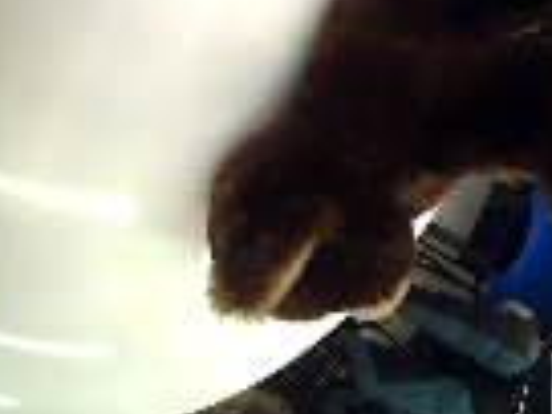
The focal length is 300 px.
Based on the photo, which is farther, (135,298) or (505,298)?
(505,298)

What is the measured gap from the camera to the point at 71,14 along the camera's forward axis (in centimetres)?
7.8

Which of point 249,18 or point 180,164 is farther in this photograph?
point 180,164

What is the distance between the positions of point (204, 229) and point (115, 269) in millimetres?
47

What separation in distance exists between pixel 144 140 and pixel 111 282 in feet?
0.243

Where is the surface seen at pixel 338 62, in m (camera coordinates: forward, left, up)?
(0.106, -0.024, 0.053)

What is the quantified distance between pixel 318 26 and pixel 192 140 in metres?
0.080

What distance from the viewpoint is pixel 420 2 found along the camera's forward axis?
0.085 meters

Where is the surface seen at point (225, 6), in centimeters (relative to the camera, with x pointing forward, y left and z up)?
(10.1, 2.2, 7.5)

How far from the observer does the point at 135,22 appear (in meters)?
0.090

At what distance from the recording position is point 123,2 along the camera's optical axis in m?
0.084

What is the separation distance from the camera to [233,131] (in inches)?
5.34

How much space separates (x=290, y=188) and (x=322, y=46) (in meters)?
0.065

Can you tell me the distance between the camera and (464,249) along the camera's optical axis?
6.100ft

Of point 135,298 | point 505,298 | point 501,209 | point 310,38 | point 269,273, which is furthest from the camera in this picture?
point 501,209

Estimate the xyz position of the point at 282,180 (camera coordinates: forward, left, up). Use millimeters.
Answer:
(102, -2, 8)

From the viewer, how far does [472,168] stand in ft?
0.303

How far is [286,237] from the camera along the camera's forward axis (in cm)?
9.5

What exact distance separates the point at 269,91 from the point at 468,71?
8.6 cm

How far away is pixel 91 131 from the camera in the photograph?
10.5 centimetres

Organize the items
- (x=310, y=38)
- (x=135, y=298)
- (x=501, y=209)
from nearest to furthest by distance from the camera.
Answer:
(x=310, y=38), (x=135, y=298), (x=501, y=209)

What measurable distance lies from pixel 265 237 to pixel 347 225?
0.081 feet
